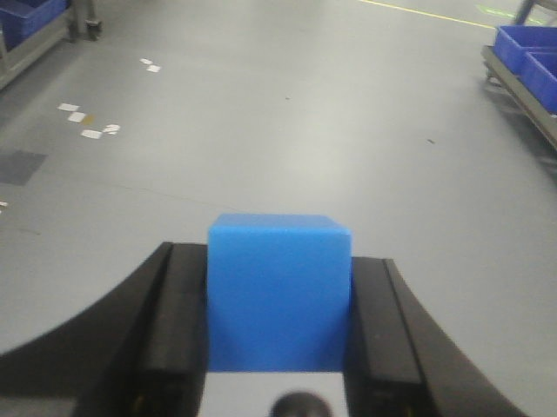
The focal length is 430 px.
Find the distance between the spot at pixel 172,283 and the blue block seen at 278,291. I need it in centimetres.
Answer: Approx. 3 cm.
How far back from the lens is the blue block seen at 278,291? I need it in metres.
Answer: Approx. 0.12 m.
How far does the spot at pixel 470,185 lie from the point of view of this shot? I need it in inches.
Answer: Approx. 71 in.
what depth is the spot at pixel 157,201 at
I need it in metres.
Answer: Approx. 1.44 m.
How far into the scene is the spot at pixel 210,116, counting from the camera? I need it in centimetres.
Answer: Approx. 189 cm.
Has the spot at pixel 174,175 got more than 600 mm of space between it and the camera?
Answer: Yes.
